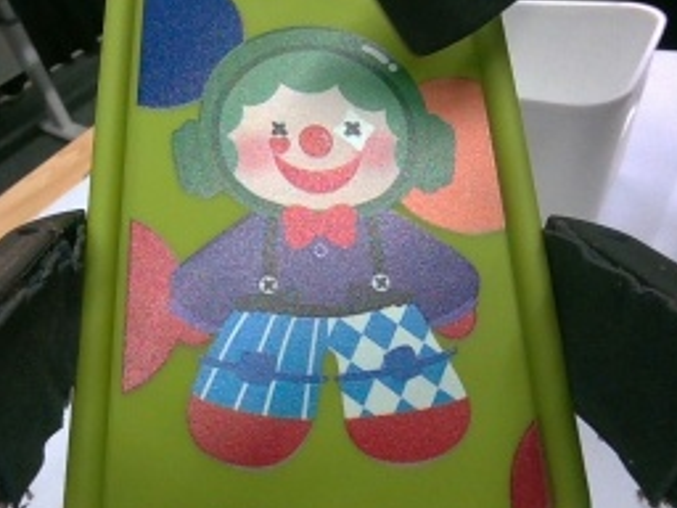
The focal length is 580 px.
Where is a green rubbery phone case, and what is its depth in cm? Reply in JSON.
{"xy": [323, 403], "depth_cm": 8.0}
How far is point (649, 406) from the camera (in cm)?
6.7
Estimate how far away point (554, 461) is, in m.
0.08
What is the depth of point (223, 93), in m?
0.10
